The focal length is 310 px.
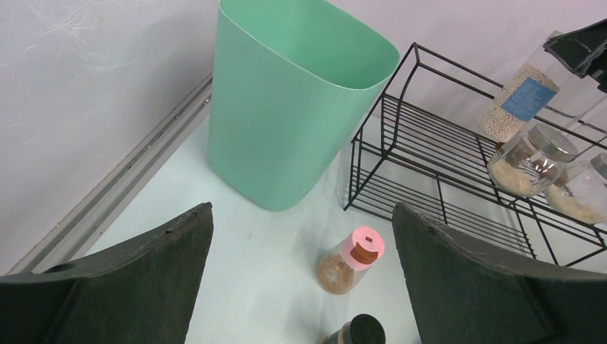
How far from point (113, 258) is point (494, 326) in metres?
0.097

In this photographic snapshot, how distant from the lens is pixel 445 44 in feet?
2.139

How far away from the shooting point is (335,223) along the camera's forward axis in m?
0.528

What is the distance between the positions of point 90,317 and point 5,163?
359 millimetres

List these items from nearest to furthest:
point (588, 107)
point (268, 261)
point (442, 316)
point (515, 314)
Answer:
point (515, 314) < point (442, 316) < point (268, 261) < point (588, 107)

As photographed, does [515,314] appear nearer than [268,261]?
Yes

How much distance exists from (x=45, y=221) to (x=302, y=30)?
1.489ft

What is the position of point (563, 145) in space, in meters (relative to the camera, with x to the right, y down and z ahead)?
(0.386, -0.041, 0.456)

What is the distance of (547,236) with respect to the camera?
71.8 centimetres

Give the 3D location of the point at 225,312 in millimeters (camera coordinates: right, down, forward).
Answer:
(-100, 174, 379)

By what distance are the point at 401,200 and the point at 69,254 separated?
0.551 metres

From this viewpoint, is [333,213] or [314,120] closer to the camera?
[314,120]

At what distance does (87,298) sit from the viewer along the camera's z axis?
0.064m

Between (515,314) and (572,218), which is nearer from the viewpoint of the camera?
(515,314)

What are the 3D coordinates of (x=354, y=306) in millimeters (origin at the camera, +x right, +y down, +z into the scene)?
(70, 193, 443)

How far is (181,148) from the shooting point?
0.519m

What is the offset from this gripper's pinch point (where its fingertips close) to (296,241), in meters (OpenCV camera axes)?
(-0.013, 0.089, 0.330)

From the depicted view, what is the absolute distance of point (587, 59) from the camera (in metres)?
0.337

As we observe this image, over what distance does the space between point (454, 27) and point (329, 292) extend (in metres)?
0.571

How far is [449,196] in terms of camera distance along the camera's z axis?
68.8cm

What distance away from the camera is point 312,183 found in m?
0.474

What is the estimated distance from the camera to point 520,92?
1.372 ft

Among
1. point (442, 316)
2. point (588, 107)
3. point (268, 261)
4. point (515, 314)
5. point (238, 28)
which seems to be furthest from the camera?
point (588, 107)

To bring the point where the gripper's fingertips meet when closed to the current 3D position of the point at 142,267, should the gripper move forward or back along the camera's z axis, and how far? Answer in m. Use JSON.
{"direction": "back", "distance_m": 0.064}

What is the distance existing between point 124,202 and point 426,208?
543mm

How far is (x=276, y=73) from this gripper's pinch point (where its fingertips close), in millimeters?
216

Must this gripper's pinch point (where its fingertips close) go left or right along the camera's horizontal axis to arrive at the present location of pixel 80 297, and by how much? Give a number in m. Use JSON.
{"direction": "left", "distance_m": 0.044}
